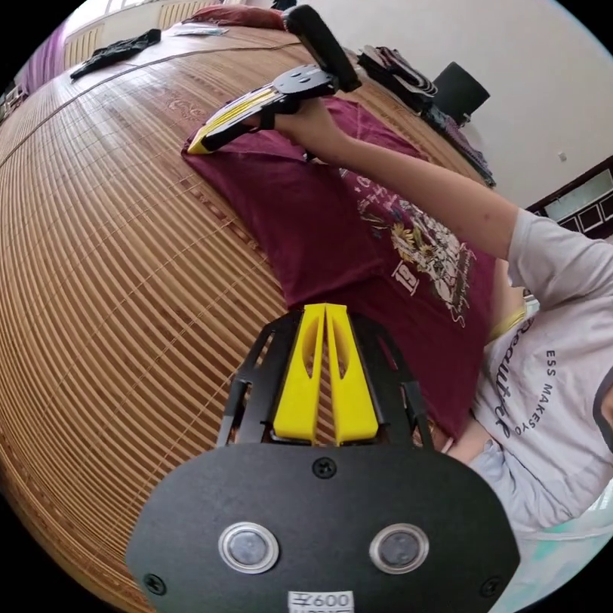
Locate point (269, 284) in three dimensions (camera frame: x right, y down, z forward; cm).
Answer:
(-5.3, -3.2, 30.4)

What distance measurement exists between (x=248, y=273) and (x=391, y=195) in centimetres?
39.2

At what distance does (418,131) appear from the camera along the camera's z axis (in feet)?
2.31

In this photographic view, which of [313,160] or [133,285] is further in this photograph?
[313,160]

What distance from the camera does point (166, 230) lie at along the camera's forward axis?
0.859 feet

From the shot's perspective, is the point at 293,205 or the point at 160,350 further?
the point at 293,205

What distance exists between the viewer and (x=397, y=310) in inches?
14.64

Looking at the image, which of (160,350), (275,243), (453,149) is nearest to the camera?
(160,350)

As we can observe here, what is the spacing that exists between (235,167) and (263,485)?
0.42 metres

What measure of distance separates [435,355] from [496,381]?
0.911 ft

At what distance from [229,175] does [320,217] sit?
0.18 meters

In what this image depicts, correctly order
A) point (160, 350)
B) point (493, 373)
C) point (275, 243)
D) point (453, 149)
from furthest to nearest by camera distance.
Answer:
point (453, 149) → point (493, 373) → point (275, 243) → point (160, 350)

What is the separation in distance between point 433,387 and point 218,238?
0.48 metres

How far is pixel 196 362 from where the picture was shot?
0.777 ft

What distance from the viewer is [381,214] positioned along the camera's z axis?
1.361ft

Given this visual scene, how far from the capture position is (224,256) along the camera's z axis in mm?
288

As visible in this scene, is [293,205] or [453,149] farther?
[453,149]

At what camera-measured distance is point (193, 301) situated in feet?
0.83

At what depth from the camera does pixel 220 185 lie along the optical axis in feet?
1.01

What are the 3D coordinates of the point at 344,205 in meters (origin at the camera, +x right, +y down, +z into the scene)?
(0.072, -0.195, 0.380)

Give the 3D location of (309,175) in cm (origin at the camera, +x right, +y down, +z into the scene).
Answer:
(0.3, -25.7, 37.2)

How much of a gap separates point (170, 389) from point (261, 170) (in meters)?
0.37

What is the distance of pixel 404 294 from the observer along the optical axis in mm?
385
